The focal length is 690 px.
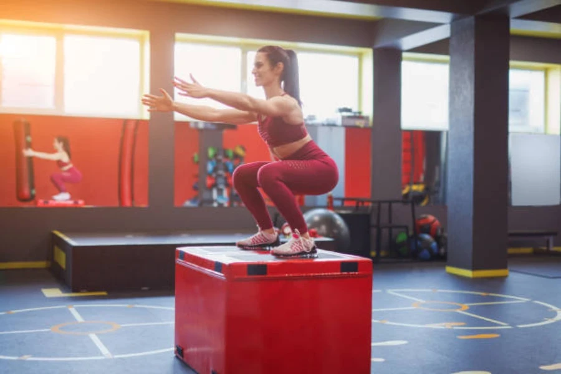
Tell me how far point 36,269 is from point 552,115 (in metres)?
7.84

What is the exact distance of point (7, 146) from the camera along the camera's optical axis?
7887 millimetres

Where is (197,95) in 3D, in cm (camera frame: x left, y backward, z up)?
(38, -312, 41)

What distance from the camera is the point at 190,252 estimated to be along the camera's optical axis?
12.5 feet

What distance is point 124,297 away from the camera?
235 inches

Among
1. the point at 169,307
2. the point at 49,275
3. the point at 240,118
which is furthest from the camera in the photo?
the point at 49,275

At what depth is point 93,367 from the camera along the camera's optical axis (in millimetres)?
3611

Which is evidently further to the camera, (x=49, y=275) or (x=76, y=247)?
(x=49, y=275)

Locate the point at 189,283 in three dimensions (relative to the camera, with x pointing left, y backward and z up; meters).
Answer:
(0.50, -3.77, -0.53)

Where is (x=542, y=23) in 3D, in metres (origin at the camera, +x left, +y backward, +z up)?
(-3.10, -8.16, 1.93)

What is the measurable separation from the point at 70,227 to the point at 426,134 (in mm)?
4977

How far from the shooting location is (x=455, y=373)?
358 centimetres

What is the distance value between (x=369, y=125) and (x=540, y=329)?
5185 mm

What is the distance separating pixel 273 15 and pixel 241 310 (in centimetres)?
653

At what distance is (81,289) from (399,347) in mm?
3236

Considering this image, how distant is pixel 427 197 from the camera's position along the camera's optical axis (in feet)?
32.1

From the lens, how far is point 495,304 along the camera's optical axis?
5750 millimetres

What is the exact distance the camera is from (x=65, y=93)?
8289 millimetres

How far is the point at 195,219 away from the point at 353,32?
333 centimetres

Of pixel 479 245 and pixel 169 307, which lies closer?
pixel 169 307

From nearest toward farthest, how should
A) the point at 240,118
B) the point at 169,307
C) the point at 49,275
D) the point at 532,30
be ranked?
the point at 240,118 → the point at 169,307 → the point at 49,275 → the point at 532,30

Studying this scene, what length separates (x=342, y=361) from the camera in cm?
330
